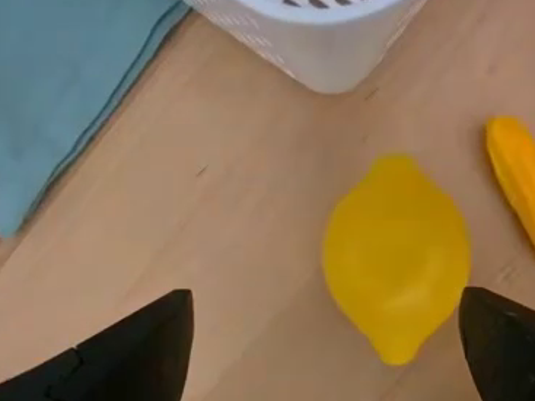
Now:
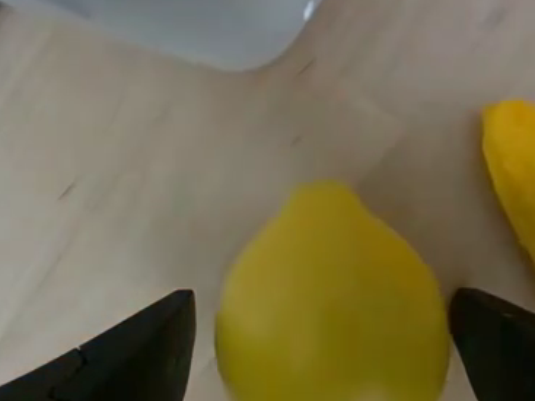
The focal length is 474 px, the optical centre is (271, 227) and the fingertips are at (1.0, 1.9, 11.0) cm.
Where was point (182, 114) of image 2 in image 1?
[287, 122]
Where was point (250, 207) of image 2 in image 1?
[331, 183]
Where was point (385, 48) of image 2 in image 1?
[423, 84]
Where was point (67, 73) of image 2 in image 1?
[210, 93]
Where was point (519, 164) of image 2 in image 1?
[510, 154]
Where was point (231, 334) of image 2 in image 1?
[334, 254]
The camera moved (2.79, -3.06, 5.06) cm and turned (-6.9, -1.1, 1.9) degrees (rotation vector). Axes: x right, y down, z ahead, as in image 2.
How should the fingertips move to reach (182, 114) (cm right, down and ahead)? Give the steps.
Match in image 1: (287, 122)
Lens distortion: small
Without the rotation = (287, 122) rotated by (6.9, 1.1, -1.9) degrees = (292, 59)
Shift in x = 292 - 182 = 110 px
Pixels from centre = 292 - 271 = 21 px
Depth = (focal length × move right - pixels from centre × move ahead) / shift = (474 × 2.79 - 21 × 5.06) / 110 = (1322.46 - 106.26) / 110 = 1216.2 / 110 = 11.1 cm
Right of the camera = (x - centre x) × depth / focal length = (182 - 271) × 11.1 / 474 = -2.1 cm
Down from the camera = (y - centre y) × depth / focal length = (114 - 227) × 11.1 / 474 = -2.6 cm
From the fingertips = (right, down, depth) - fingertips = (-2.1, -2.6, 11.1) - (1.0, 1.9, 11.0) = (-3.1, -4.5, 0.1) cm
If I closed now, would that point be between the fingertips? no
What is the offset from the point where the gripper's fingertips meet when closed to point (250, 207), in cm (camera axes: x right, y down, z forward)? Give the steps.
Match in image 1: (331, 183)
Lens distortion: small
Without the rotation = (331, 183) rotated by (6.9, 1.1, -1.9) degrees = (339, 122)
Shift in x = 339 - 250 = 89 px
Pixels from centre = 339 - 271 = 68 px
Depth = (focal length × move right - pixels from centre × move ahead) / shift = (474 × 2.79 - 68 × 5.06) / 89 = (1322.46 - 344.08) / 89 = 978.38 / 89 = 11.0 cm
Right of the camera = (x - centre x) × depth / focal length = (250 - 271) × 11.0 / 474 = -0.5 cm
Down from the camera = (y - centre y) × depth / focal length = (207 - 227) × 11.0 / 474 = -0.5 cm
From the fingertips = (right, down, depth) - fingertips = (-0.5, -0.5, 11.0) - (1.0, 1.9, 11.0) = (-1.5, -2.4, 0.0) cm
If I closed now, would that point be between the fingertips? no
